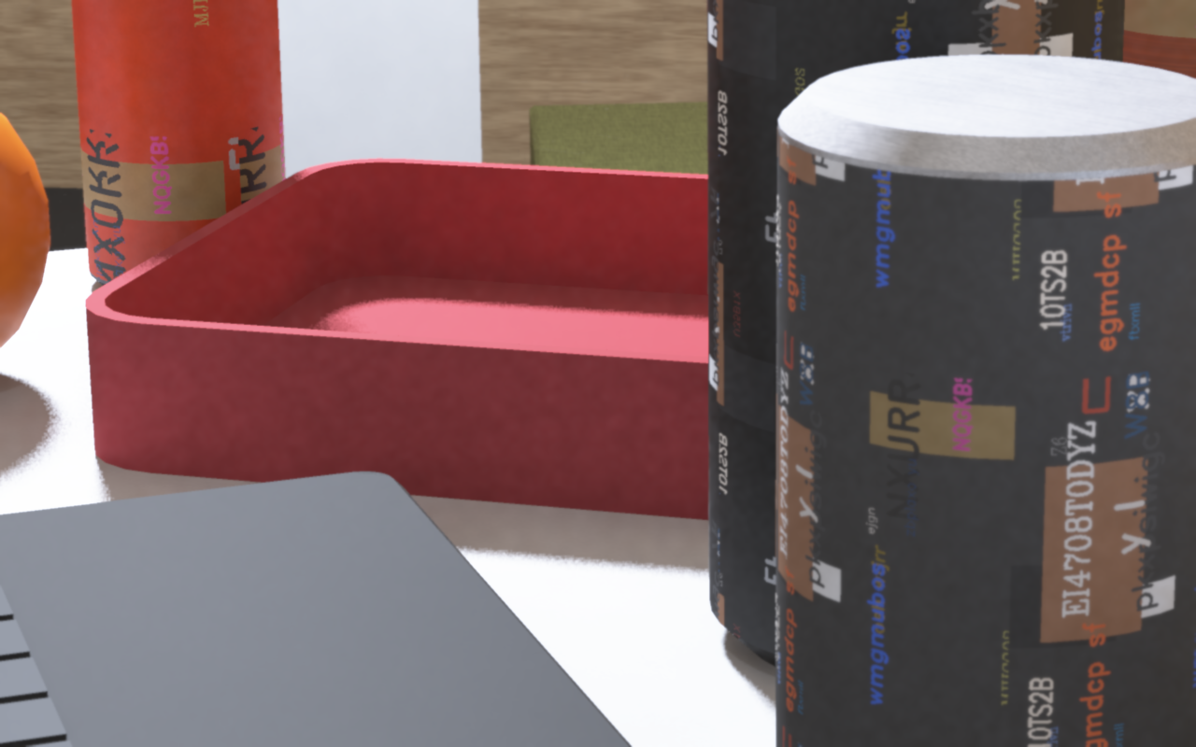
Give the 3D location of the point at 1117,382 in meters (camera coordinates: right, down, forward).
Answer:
(0.070, 0.001, 0.413)

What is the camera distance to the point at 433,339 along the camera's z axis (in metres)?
0.64

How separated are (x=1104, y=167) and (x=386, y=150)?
6.354ft

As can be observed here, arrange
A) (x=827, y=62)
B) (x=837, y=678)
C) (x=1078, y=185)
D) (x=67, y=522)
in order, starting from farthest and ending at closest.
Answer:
(x=67, y=522) → (x=827, y=62) → (x=837, y=678) → (x=1078, y=185)

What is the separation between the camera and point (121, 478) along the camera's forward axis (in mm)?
657

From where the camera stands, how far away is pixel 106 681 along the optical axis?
1.694ft

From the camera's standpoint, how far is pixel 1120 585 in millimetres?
422

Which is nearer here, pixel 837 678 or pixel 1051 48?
pixel 837 678

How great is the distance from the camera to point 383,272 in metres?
0.81

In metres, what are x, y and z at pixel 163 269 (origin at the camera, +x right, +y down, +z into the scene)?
(-0.100, -0.024, 0.701)

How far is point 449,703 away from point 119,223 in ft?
1.03

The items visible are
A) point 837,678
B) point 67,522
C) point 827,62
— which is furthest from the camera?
point 67,522

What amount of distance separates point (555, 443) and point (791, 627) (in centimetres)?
19.1

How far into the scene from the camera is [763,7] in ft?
1.67

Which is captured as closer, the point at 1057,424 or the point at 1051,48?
the point at 1057,424

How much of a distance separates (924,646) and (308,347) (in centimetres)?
24.4

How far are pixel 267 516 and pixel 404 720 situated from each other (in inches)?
4.19

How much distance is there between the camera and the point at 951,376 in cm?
41.3

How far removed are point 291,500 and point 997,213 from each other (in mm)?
235

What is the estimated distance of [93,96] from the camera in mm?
783

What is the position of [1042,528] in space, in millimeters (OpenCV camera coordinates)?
(61, 21, 417)

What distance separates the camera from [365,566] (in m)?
0.57
